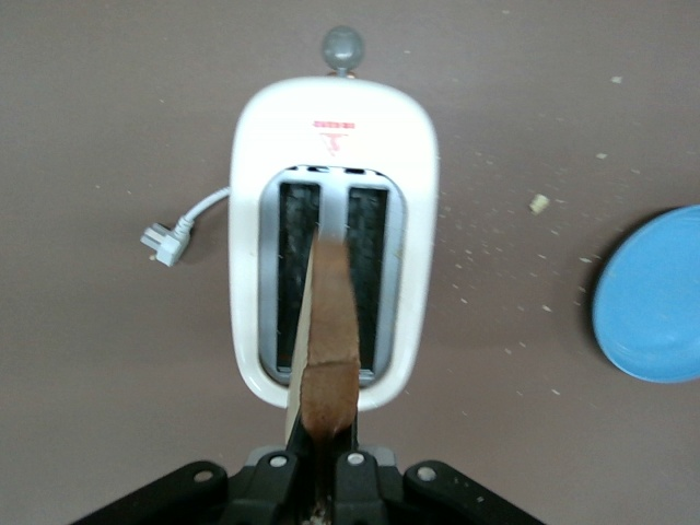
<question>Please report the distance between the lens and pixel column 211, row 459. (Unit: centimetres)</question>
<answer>49.5 centimetres.</answer>
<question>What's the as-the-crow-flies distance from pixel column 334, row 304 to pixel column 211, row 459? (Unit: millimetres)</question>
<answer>425 millimetres.</answer>
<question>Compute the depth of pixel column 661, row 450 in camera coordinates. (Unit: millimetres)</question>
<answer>524 millimetres.</answer>
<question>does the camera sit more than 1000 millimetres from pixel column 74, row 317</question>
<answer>No.</answer>
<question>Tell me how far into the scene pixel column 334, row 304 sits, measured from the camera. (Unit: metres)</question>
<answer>0.163 metres.</answer>
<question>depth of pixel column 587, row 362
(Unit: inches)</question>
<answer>19.0 inches.</answer>
